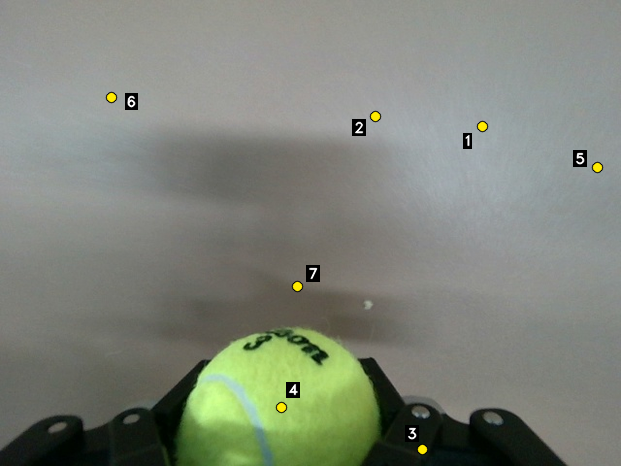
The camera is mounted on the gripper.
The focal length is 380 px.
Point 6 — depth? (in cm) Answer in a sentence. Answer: Measured from the camera, point 6 is 20.9 cm away.
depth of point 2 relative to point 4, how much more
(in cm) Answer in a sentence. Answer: The depth offset of point 2 relative to point 4 is 9.3 cm.
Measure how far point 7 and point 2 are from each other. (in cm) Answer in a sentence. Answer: The real-world distance between point 7 and point 2 is approximately 10.3 cm.
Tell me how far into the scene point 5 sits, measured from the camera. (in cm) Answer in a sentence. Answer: The estimated depth of point 5 from the camera is 18.9 cm.
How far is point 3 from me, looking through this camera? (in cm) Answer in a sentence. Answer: In camera coordinates, point 3 has a depth of 9.1 cm.
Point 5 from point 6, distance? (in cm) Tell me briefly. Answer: Straight-line distance, point 5 to point 6: 26.2 cm.
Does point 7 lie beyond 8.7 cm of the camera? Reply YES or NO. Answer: YES
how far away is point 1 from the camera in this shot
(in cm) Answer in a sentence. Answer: Judging by eye, point 1 is 19.2 cm from the camera.
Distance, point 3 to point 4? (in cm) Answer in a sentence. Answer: A string stretched from point 3 to point 4 would measure 3.8 cm.
